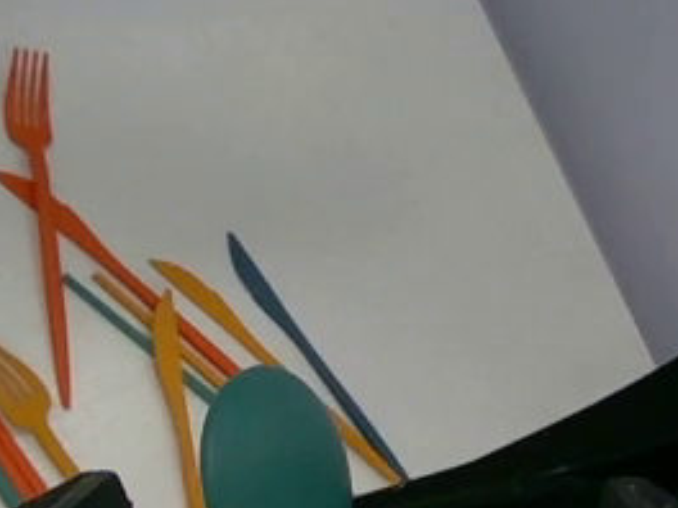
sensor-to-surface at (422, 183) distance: 67.7 centimeters
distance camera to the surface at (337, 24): 67.7 centimeters
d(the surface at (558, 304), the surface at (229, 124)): 27.9 centimeters
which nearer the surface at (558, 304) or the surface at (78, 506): The surface at (78, 506)
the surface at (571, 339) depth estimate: 71.8 centimeters
